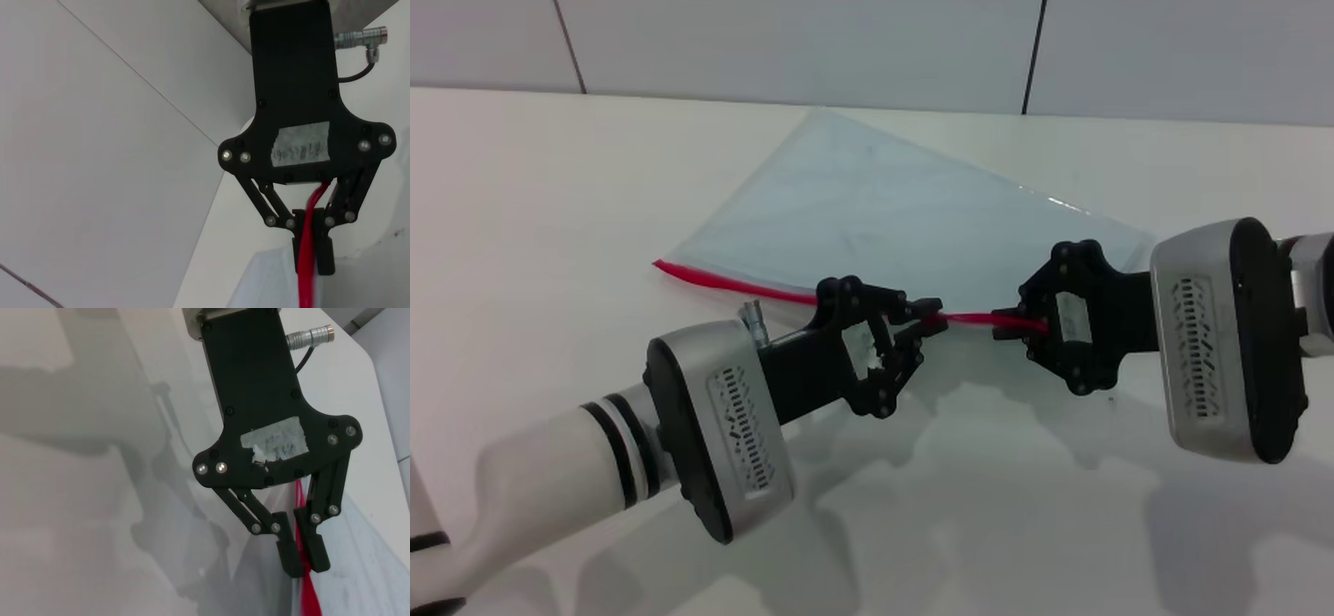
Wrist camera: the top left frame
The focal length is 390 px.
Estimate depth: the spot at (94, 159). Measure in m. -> 0.473 metres.
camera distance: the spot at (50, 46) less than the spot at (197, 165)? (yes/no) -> Yes.
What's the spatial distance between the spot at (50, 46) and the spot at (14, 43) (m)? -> 0.039 metres.
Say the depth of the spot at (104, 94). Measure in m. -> 0.497 metres.
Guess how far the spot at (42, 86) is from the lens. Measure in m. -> 0.455 metres.
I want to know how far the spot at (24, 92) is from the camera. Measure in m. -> 0.443 metres.
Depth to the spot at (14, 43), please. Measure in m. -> 0.445 metres.
